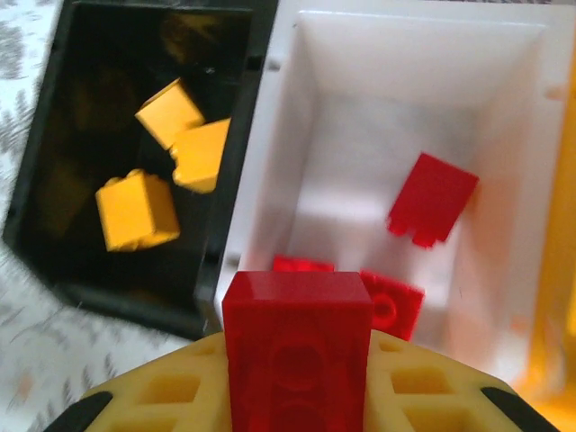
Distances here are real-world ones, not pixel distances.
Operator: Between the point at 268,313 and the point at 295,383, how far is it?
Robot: 0.6 in
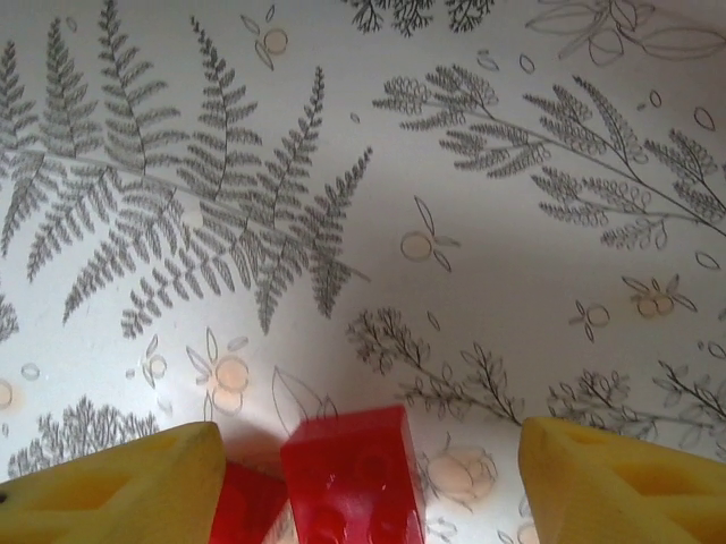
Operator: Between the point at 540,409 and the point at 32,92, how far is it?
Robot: 7.2 in
